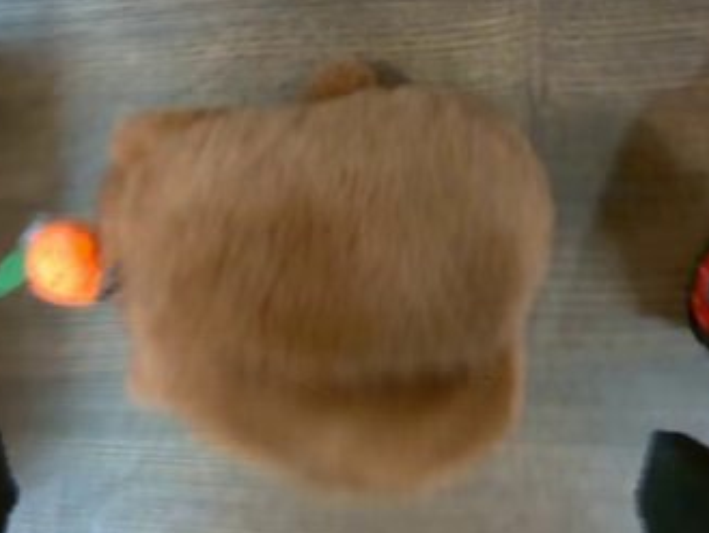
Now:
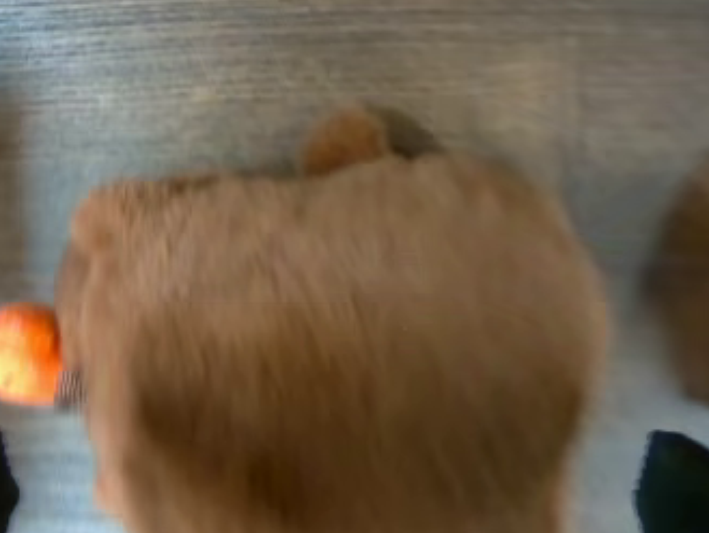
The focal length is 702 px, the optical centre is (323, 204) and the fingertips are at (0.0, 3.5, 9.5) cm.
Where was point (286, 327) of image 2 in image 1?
[288, 202]
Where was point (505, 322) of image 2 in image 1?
[464, 196]
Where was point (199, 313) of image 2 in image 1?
[218, 204]
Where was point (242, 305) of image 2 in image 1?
[253, 192]
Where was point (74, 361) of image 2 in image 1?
[114, 258]
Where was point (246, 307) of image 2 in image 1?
[257, 193]
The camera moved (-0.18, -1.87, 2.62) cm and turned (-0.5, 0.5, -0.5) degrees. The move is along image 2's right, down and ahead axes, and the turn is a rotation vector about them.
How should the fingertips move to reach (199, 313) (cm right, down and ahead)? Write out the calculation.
In image 1: (218, 204)
Lens distortion: small
With the camera's turn undone = (218, 204) rotated by (0.5, -0.5, 0.5) degrees = (212, 197)
Parallax in y = 197 − 313 = -116 px
Pixels from centre = 197 − 204 = -7 px
Depth = (focal length × move down − pixels from centre × move ahead) ÷ parallax = (702 × (-1.87) − (-7) × 2.62) ÷ (-116) = (-1312.74 − (-18.34)) ÷ (-116) = -1294.4 ÷ (-116) = 11.2 cm
Right of the camera = (x − centre x) × depth ÷ focal length = (199 − 323) × 11.2 ÷ 702 = -2.0 cm
Down from the camera = (y − centre y) × depth ÷ focal length = (313 − 204) × 11.2 ÷ 702 = 1.7 cm
From the fingertips = (right, down, depth) − fingertips = (-2.0, 1.7, 11.2) − (0.0, 3.5, 9.5) = (-2.0, -1.8, 1.7) cm
Between the fingers? no
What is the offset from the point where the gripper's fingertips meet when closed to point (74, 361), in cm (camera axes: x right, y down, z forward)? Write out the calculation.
In image 1: (114, 258)
Lens distortion: small
With the camera's turn undone = (114, 258) rotated by (0.5, -0.5, 0.5) degrees = (107, 250)
Parallax in y = 250 − 361 = -111 px
Pixels from centre = 250 − 204 = 46 px
Depth = (focal length × move down − pixels from centre × move ahead) ÷ parallax = (702 × (-1.87) − 46 × 2.62) ÷ (-111) = (-1312.74 − 120.52) ÷ (-111) = -1433.26 ÷ (-111) = 12.9 cm
Right of the camera = (x − centre x) × depth ÷ focal length = (74 − 323) × 12.9 ÷ 702 = -4.6 cm
Down from the camera = (y − centre y) × depth ÷ focal length = (361 − 204) × 12.9 ÷ 702 = 2.9 cm
From the fingertips = (right, down, depth) − fingertips = (-4.6, 2.9, 12.9) − (0.0, 3.5, 9.5) = (-4.6, -0.6, 3.4) cm
Between the fingers? no
